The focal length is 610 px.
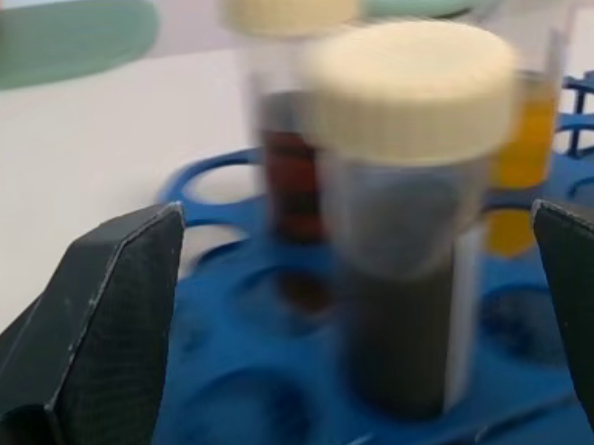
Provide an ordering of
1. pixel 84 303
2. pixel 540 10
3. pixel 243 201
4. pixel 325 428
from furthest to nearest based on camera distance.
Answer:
pixel 243 201
pixel 540 10
pixel 325 428
pixel 84 303

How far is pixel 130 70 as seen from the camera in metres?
0.41

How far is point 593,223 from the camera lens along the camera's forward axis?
0.283ft

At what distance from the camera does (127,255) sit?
0.256 ft

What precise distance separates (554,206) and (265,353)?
0.07 m

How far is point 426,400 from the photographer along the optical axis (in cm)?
12.0

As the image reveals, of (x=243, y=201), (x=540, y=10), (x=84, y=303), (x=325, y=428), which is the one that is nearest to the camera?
(x=84, y=303)

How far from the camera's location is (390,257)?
107 millimetres

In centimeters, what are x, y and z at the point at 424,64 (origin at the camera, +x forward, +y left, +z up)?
(9.5, -2.0, 2.5)

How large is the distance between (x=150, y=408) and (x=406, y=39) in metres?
0.07

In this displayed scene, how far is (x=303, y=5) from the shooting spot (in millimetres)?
148

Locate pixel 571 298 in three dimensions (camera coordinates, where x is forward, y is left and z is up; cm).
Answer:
(9.1, -4.1, -1.1)

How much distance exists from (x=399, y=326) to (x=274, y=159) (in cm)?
7.4

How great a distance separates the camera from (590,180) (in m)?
0.19

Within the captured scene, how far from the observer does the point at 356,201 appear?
0.344 feet

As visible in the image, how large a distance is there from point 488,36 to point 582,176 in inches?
4.35

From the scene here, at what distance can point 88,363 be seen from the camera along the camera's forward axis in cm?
6.5

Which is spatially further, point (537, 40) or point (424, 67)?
point (537, 40)

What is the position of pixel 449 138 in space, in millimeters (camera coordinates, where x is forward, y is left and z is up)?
(91, -23, 13)

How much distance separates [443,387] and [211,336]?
0.06 m

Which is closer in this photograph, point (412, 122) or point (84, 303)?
point (84, 303)

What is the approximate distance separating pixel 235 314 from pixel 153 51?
33.8 centimetres

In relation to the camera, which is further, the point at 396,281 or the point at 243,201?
the point at 243,201
